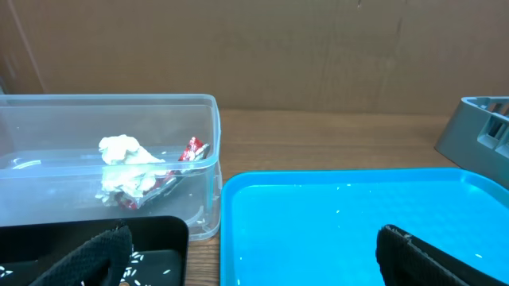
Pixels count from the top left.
Sideways distance, fingertips to the black tray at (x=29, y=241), in inches? No need to be exact.
9 left
How much more forward travel do the fingers need to be level with the black tray, in inches? No need to be exact. Leave out the unit.
4
